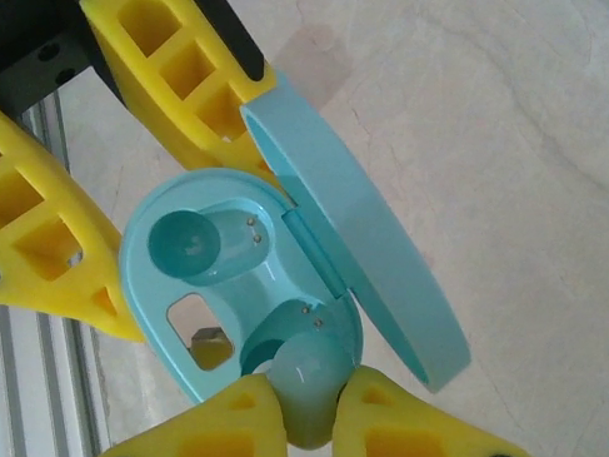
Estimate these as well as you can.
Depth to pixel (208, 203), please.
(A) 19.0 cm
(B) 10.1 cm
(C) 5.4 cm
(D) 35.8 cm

(B) 10.1 cm

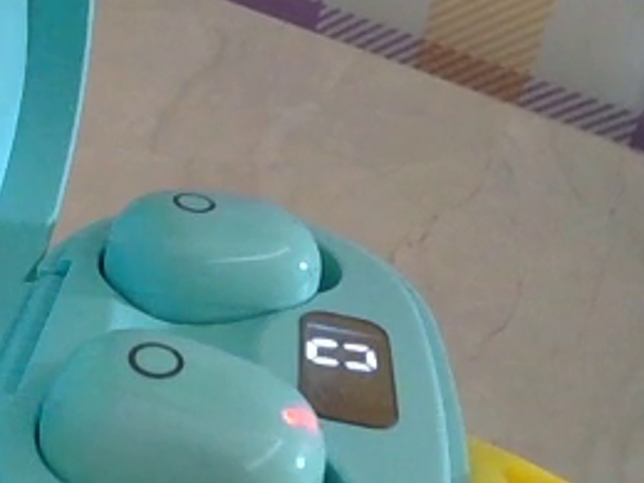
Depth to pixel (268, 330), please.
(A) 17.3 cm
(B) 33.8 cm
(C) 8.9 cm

(C) 8.9 cm

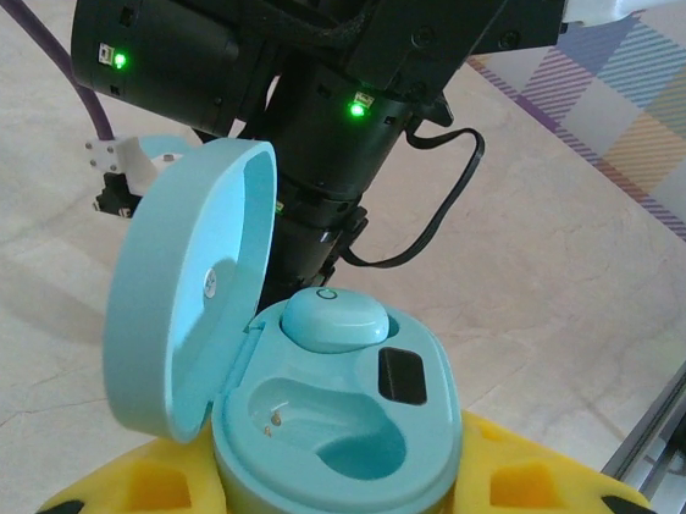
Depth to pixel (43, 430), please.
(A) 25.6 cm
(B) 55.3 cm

(A) 25.6 cm

